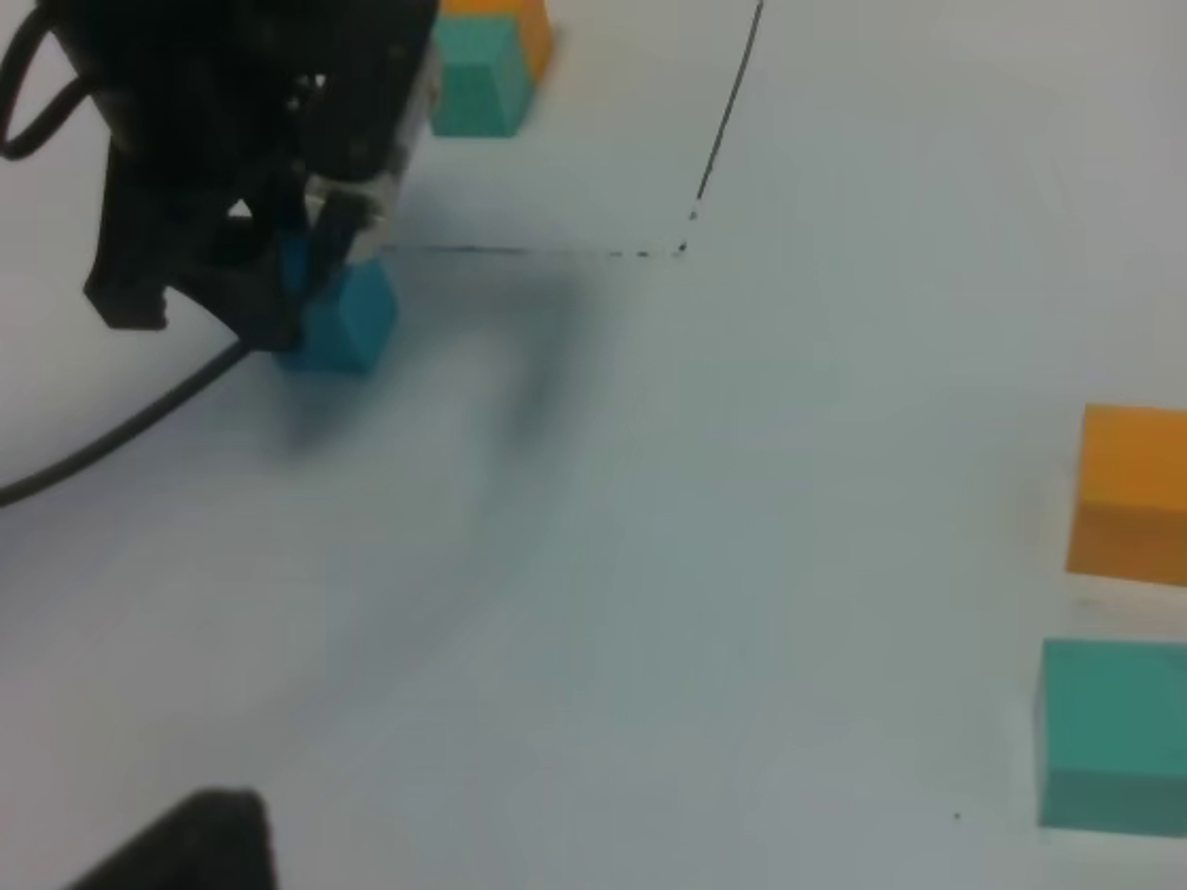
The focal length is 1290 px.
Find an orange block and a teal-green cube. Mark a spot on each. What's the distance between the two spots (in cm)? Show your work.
Orange block: at (1147, 513), depth ≈ 38.8 cm
Teal-green cube: at (1118, 710), depth ≈ 34.9 cm
Gap in the image plane ≈ 5.7 cm
Depth gap = 38.8 - 34.9 = 3.9 cm
Distance = sqrt(gap in the image plane^2 + depth gap^2) = sqrt(5.7^2 + 3.9^2) = 6.9 cm
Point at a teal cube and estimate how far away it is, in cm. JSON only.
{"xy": [350, 316], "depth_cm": 48.5}
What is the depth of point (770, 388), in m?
0.483
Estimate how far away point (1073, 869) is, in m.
0.356
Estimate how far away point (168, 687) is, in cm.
42.9
